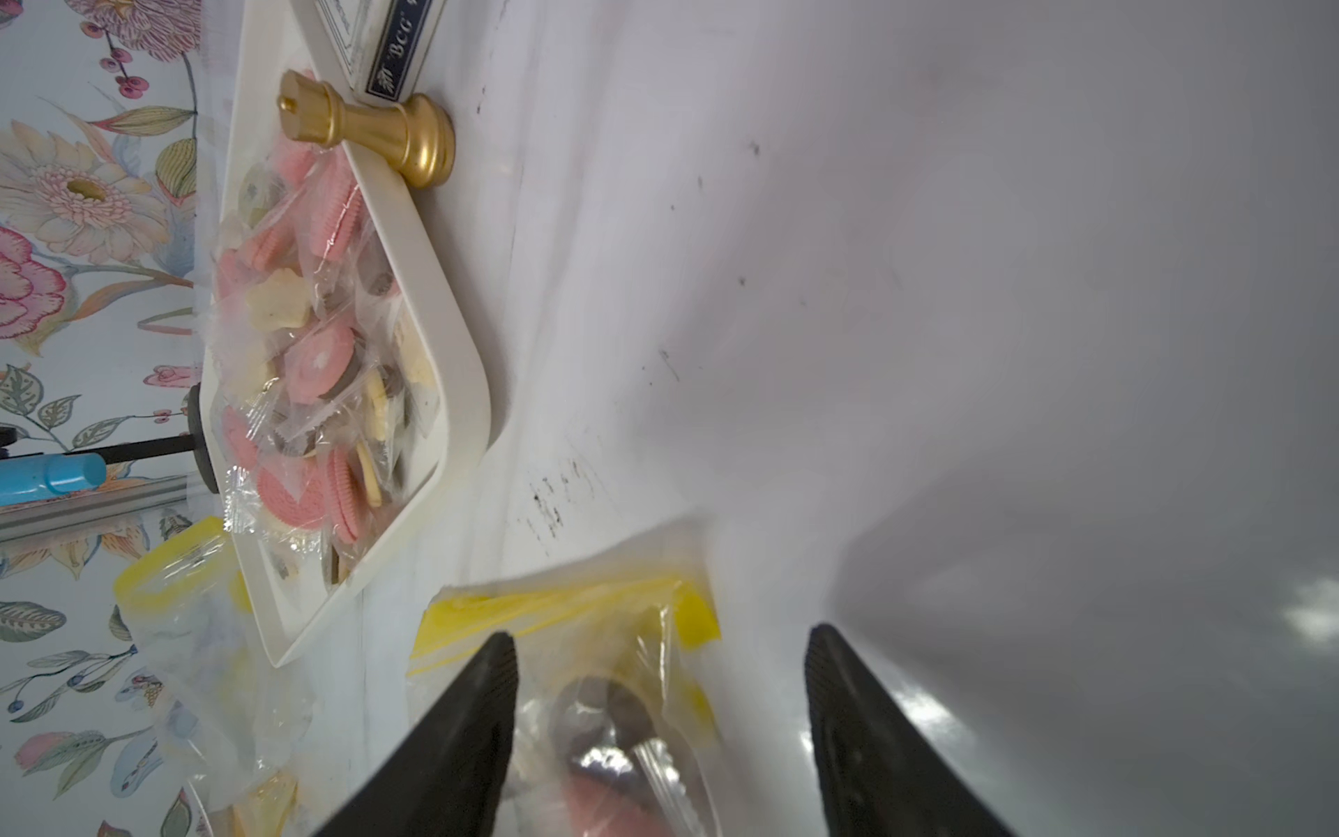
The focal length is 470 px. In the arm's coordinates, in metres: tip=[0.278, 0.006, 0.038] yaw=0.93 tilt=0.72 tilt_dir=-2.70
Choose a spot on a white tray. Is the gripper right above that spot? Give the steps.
White tray: at (448, 460)
Going straight down, the gripper lands at: (730, 602)
Error right in the image: about -0.086 m
Error up in the image: about 0.026 m
Image right, in the arm's axes = (cos(yaw), sin(yaw)) = (cos(0.93), sin(0.93)) = (0.598, 0.802)
Image up, in the arm's axes = (-sin(yaw), cos(yaw)) = (-0.802, 0.598)
Move = error right * image right + error up * image up = -0.086 * (0.598, 0.802) + 0.026 * (-0.802, 0.598) = (-0.072, -0.053) m
Goal = tip + move = (0.278, 0.006) + (-0.072, -0.053) = (0.206, -0.047) m
Distance to move = sqrt((-0.072)^2 + (-0.053)^2) = 0.089 m
Lined up (within 0.02 m)? 0.089 >= 0.02, so no
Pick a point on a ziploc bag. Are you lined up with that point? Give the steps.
Ziploc bag: at (616, 745)
Going straight down, the gripper lands at: (730, 602)
Error right in the image: about -0.021 m
Error up in the image: about -0.034 m
Image right, in the arm's axes = (cos(yaw), sin(yaw)) = (cos(0.93), sin(0.93)) = (0.598, 0.802)
Image up, in the arm's axes = (-sin(yaw), cos(yaw)) = (-0.802, 0.598)
Move = error right * image right + error up * image up = -0.021 * (0.598, 0.802) + (-0.034) * (-0.802, 0.598) = (0.015, -0.037) m
Goal = tip + move = (0.278, 0.006) + (0.015, -0.037) = (0.293, -0.031) m
Distance to move = sqrt(0.015^2 + (-0.037)^2) = 0.040 m
Lined up (within 0.02 m)? 0.040 >= 0.02, so no
